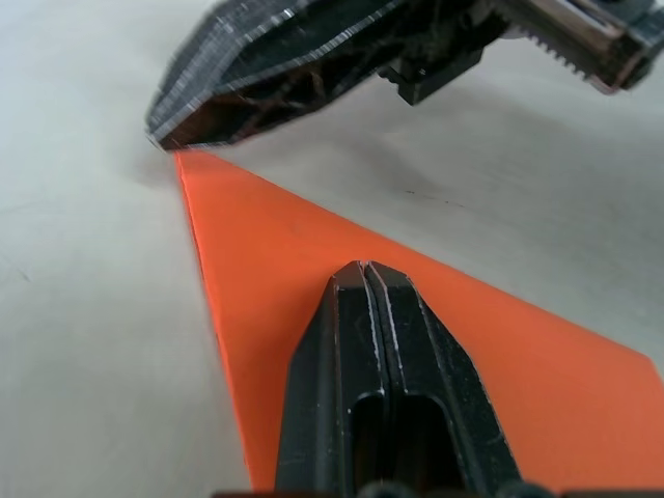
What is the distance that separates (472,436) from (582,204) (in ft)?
0.342

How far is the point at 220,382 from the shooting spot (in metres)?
0.086

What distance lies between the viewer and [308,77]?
0.300 feet

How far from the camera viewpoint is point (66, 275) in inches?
3.81

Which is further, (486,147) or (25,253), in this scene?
(486,147)

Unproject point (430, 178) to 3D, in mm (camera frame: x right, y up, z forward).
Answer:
(31, 22, 129)

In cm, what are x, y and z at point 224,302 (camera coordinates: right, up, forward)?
(-2.5, -1.3, 9.5)

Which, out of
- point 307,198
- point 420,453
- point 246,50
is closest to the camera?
point 420,453

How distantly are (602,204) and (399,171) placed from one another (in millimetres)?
66

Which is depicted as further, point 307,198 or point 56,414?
point 307,198

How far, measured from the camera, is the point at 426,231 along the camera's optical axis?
0.119m

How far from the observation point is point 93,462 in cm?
7.7

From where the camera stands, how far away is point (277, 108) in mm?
98

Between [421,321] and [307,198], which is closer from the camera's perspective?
[421,321]

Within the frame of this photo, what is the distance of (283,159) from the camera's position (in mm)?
124

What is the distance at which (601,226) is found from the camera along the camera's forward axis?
12.6cm

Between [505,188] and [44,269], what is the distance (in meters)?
0.131

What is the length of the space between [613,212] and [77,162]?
0.531 ft

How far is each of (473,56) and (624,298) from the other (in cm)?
7.9

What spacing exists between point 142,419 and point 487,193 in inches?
4.40

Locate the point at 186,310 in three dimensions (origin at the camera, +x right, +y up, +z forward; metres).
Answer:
(-0.034, -0.014, 0.094)

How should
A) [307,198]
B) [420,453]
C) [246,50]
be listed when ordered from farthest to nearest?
1. [307,198]
2. [246,50]
3. [420,453]

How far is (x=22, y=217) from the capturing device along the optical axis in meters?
0.103
